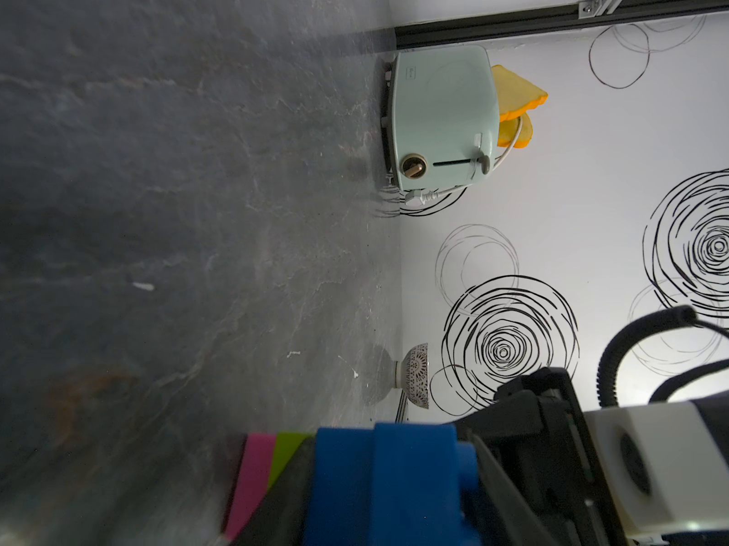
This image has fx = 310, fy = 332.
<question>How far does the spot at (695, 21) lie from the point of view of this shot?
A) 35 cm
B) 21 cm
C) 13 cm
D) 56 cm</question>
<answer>D)</answer>
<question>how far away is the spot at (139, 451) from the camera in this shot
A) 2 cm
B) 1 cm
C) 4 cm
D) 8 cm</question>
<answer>D)</answer>
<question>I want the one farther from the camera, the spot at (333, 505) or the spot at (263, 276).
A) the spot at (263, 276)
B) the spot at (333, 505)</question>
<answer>A)</answer>
